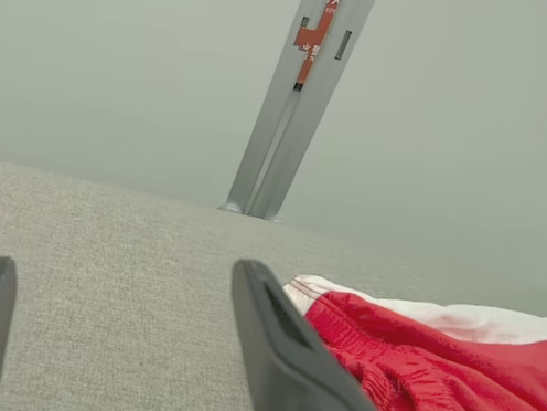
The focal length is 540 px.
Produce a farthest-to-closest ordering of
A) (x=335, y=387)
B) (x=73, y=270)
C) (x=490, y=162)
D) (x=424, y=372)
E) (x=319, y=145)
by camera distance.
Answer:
(x=490, y=162), (x=319, y=145), (x=73, y=270), (x=424, y=372), (x=335, y=387)

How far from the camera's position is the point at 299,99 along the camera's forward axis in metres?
0.76

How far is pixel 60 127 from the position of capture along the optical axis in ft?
2.29

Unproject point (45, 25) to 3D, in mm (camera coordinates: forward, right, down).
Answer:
(637, -275, -227)

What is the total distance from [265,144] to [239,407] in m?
0.55

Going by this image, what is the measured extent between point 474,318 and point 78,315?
0.24m

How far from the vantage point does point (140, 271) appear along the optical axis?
12.92 inches

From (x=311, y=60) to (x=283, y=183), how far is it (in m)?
0.17

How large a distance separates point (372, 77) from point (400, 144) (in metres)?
0.10

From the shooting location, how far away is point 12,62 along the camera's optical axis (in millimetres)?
645

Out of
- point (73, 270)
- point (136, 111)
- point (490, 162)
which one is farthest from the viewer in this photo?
point (490, 162)

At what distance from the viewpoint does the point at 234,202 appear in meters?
0.81

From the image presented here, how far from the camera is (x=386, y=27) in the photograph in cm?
73.6

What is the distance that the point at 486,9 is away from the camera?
0.75 metres

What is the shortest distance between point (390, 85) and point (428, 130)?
8.7 centimetres

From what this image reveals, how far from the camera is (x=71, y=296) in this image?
0.28 metres

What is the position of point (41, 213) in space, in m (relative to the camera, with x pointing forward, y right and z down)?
(0.349, -0.157, 0.004)

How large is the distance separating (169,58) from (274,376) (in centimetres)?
65.9

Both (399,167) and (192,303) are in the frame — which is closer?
(192,303)

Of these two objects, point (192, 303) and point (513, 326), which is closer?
point (192, 303)

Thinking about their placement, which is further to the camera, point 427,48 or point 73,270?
point 427,48

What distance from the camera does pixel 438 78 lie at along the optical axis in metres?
0.78

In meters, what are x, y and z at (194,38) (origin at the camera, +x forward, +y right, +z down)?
(0.690, -0.098, -0.209)
